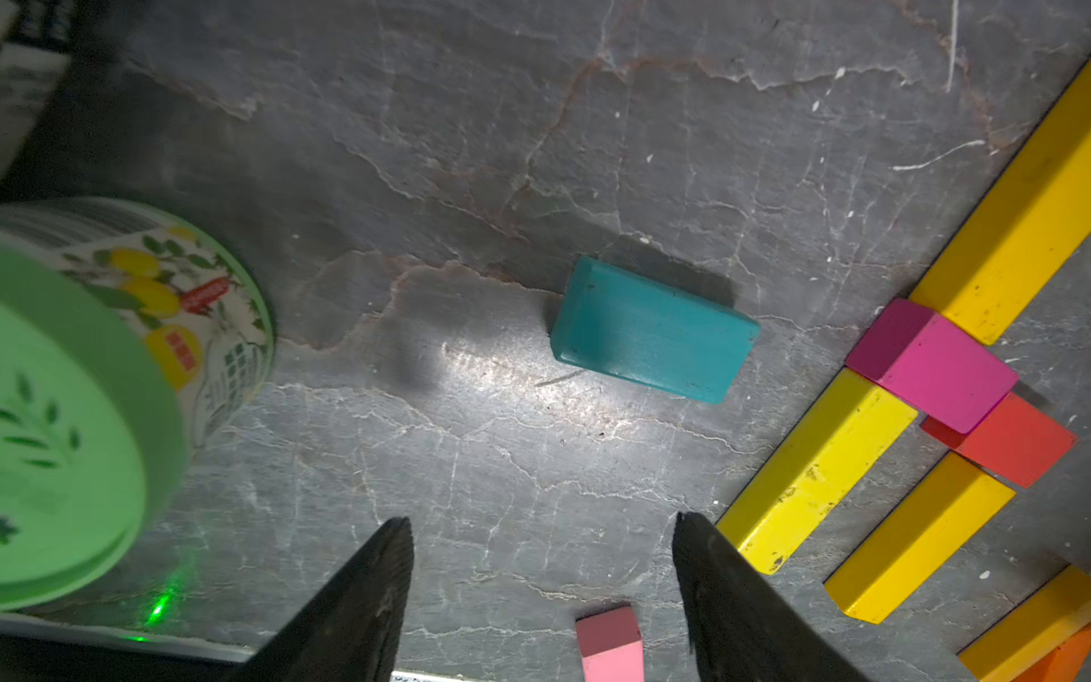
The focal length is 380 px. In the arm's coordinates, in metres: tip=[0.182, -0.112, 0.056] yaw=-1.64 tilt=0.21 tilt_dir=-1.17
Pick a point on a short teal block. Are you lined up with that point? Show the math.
Short teal block: pixel (653, 331)
Where the gripper would land: (520, 426)
Gap right in the image ~ 0.040 m
Gap up in the image ~ 0.039 m
Image right, in the arm's axes = (cos(yaw), sin(yaw)) = (cos(-1.64), sin(-1.64)) = (-0.069, -0.998)
Image up, in the arm's axes = (-sin(yaw), cos(yaw)) = (0.998, -0.069)
Move = gap right * image right + gap up * image up = 0.040 * (-0.069, -0.998) + 0.039 * (0.998, -0.069) = (0.036, -0.043) m
Target = tip + move = (0.182, -0.112) + (0.036, -0.043) = (0.218, -0.155) m
Distance to move = sqrt(0.036**2 + (-0.043)**2) = 0.056 m
Lined up (within 0.02 m)? 0.056 >= 0.02, so no
